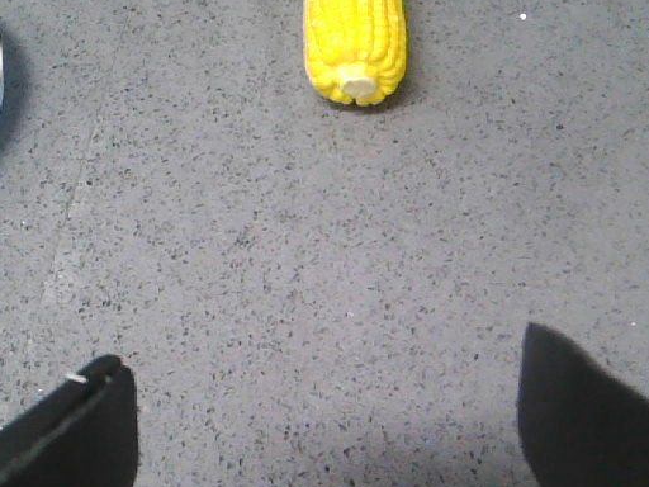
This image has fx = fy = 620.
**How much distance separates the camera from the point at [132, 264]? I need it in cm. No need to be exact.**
28 centimeters

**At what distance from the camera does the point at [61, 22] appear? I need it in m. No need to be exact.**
0.36 meters

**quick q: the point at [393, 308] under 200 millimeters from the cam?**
Nope

